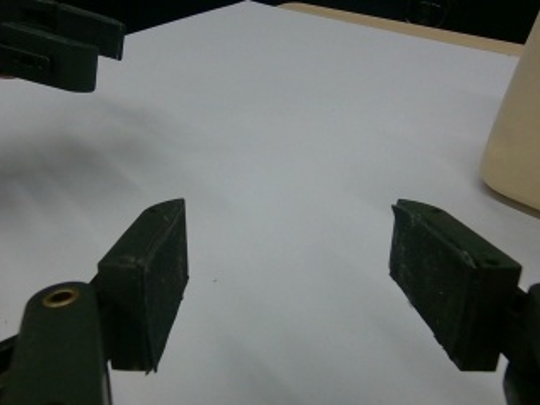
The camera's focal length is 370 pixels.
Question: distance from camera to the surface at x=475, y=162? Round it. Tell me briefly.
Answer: Looking through the camera, the surface at x=475, y=162 is about 24 cm away.

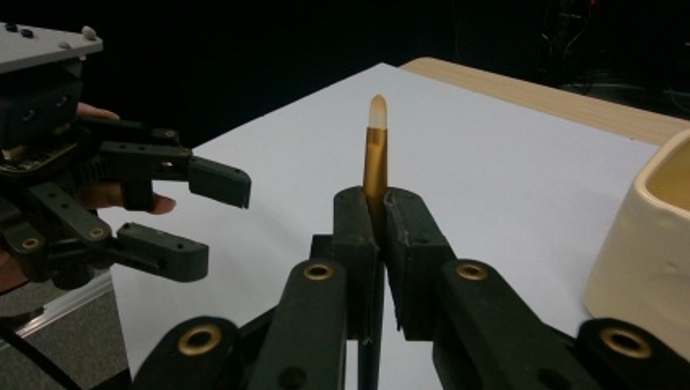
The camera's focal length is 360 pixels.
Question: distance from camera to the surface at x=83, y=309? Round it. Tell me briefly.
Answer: Looking through the camera, the surface at x=83, y=309 is about 113 cm away.

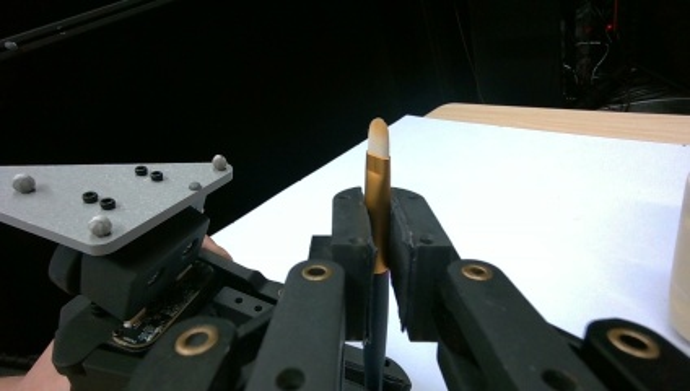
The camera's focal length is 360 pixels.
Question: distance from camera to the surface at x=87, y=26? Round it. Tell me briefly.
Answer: Looking through the camera, the surface at x=87, y=26 is about 89 cm away.

